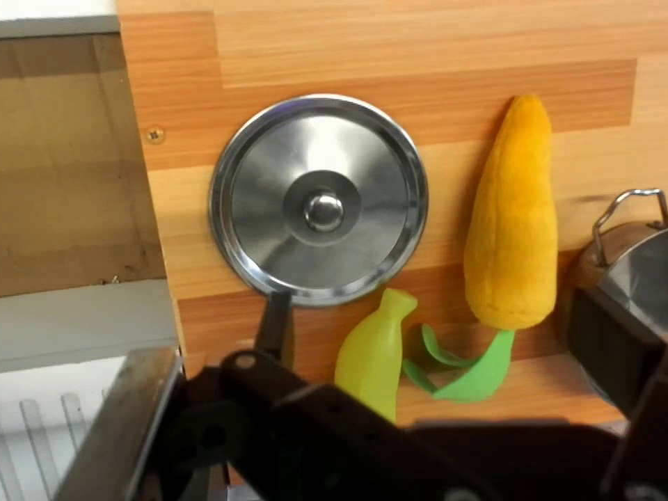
What distance is the spot seen at (369, 352) from the camera at (mm)?
Around 242 mm.
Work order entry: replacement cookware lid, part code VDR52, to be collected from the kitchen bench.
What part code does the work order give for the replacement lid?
The part code given is VDR52.
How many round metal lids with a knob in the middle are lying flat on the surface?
Just one.
hey which is further back, the metal lid seen at (322, 208) or pixel (17, 207)
The more distant is pixel (17, 207).
what is distance between pixel (187, 96) and the spot seen at (369, 352)
[mm]
Looks like 140 mm.
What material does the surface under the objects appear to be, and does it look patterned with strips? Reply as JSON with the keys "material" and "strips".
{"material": "wood", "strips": true}
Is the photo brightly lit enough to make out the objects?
Yes, it's well lit.
At what distance from the camera does pixel (187, 96) appear (mm)?
About 216 mm.
